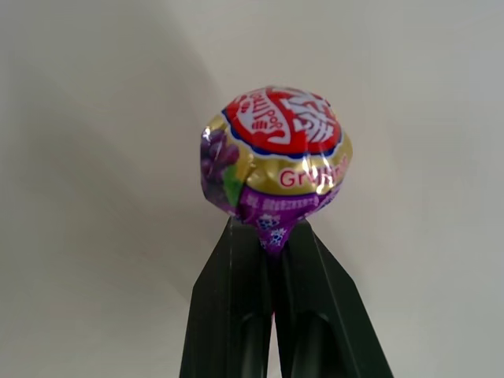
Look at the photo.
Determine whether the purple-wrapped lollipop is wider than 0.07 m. no
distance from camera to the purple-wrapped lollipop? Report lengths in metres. 0.060 m
